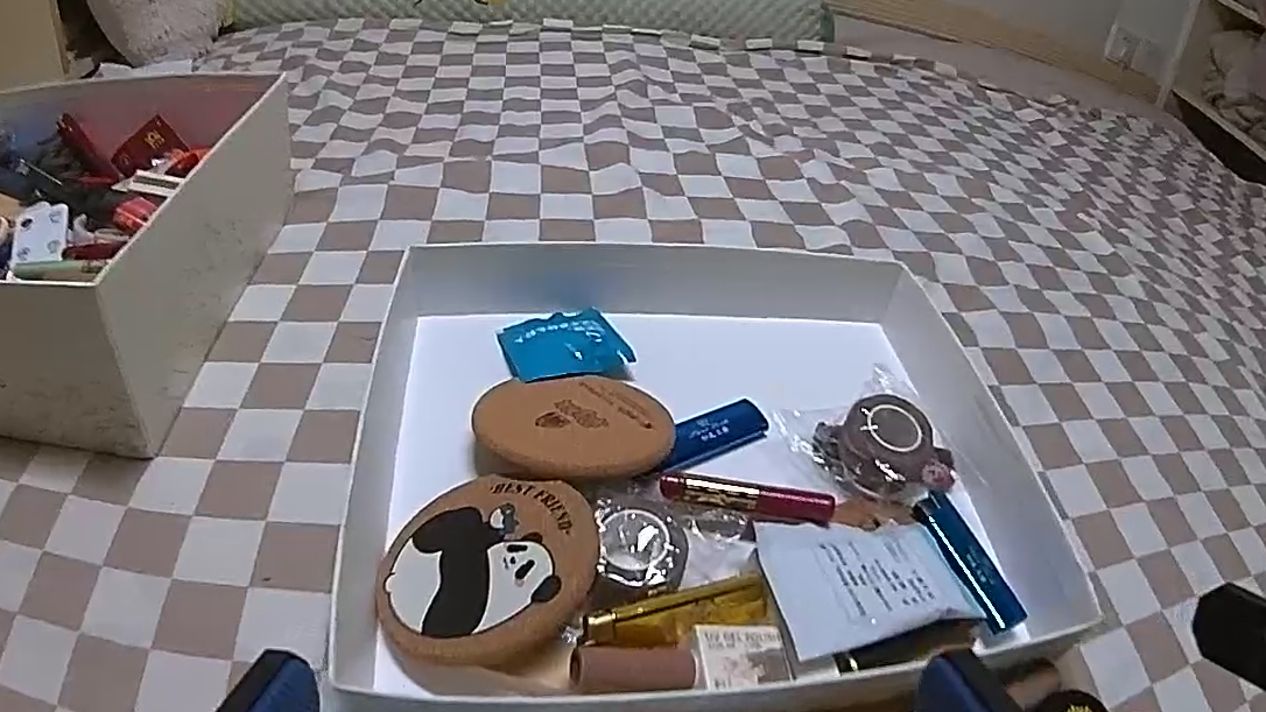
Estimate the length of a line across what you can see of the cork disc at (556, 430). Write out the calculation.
Actual size: about 9.6 cm
Opposite edges: (472, 435), (675, 425)
Apparent size = sqrt((675 - 472)^2 + (435 - 425)^2) = 203 px
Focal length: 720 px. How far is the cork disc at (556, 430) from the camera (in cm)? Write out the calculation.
Depth = focal length * actual size / apparent size = 720 * 9.6 / 203 = 34.0 cm
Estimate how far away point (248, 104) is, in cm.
42.3
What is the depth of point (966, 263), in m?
0.534
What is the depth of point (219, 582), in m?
0.284
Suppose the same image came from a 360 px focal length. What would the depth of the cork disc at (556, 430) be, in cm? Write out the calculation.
Depth = focal length * actual size / apparent size = 360 * 9.6 / 203 = 17.0 cm
